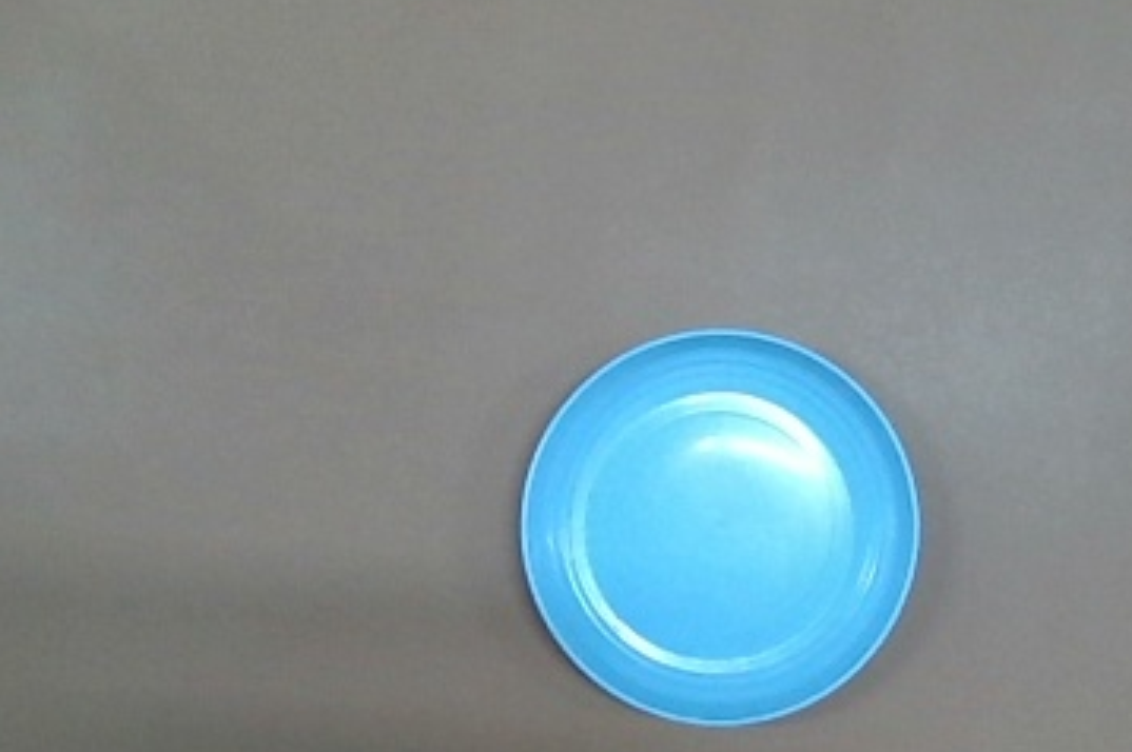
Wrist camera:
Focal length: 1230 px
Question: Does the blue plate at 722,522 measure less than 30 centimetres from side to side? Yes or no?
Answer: Yes.

